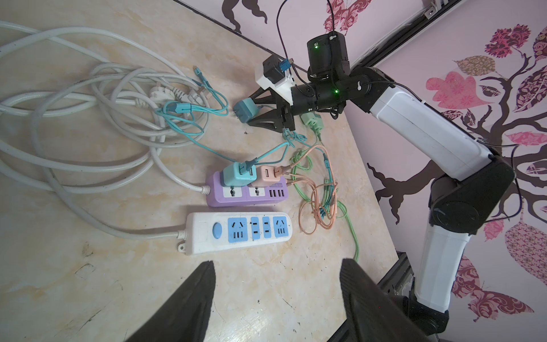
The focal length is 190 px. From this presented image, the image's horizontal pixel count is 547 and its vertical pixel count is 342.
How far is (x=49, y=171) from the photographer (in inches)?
7.85

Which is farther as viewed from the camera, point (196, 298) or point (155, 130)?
point (155, 130)

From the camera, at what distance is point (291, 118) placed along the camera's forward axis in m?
0.394

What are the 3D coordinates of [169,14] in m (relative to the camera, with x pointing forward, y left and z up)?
(0.398, 0.223, 0.289)

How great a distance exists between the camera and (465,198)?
0.301 meters

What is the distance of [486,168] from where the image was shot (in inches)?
10.98

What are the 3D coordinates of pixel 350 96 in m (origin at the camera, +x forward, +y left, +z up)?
(0.350, -0.136, 0.113)

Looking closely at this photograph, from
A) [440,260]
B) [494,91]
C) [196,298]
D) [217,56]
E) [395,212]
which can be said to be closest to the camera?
[196,298]

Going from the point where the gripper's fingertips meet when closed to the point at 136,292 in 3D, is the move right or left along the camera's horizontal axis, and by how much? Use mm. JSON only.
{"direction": "left", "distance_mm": 160}

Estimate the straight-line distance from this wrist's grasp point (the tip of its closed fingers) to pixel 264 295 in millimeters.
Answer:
274

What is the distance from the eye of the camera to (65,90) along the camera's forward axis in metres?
0.222

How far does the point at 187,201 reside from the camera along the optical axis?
0.954 ft

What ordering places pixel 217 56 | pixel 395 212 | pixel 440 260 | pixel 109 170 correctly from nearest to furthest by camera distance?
1. pixel 109 170
2. pixel 440 260
3. pixel 217 56
4. pixel 395 212

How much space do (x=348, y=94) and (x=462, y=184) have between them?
0.735 ft

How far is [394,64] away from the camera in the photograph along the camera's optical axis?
781 millimetres

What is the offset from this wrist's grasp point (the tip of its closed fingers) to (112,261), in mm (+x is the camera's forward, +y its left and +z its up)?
(122, 185, -54)

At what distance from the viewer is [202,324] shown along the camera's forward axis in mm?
83

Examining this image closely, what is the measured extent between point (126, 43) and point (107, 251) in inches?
11.85

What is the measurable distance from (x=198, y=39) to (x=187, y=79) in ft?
0.508

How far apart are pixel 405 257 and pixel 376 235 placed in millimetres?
204

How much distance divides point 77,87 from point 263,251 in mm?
341

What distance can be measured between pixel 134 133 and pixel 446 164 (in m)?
0.470

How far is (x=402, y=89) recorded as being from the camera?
1.058 feet

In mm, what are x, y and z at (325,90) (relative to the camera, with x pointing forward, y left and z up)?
(383, -97, 135)

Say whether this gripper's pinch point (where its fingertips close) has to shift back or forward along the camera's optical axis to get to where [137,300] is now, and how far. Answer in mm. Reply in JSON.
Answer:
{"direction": "forward", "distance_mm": 124}

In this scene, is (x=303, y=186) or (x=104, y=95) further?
(x=303, y=186)

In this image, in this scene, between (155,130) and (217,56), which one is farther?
(217,56)
